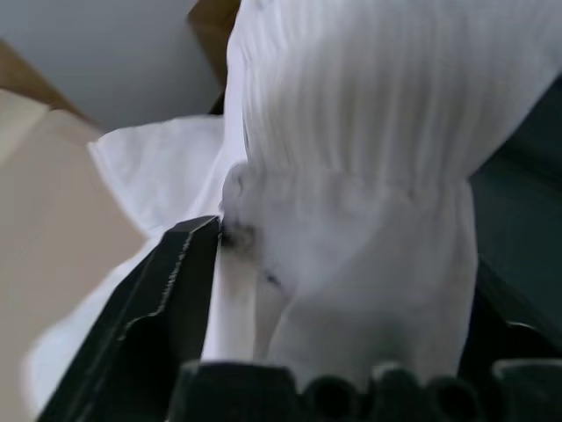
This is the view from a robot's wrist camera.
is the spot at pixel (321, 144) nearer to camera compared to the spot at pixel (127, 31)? Yes.
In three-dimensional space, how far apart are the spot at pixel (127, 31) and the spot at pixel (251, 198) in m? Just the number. 0.909
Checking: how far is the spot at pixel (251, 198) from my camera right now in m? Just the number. 0.086
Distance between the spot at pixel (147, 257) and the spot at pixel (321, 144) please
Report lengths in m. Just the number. 0.044
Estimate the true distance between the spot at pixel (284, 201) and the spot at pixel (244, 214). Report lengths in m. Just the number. 0.013
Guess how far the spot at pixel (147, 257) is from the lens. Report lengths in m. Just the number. 0.075
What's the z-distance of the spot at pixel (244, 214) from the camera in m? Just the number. 0.087
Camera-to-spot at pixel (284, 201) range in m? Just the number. 0.079
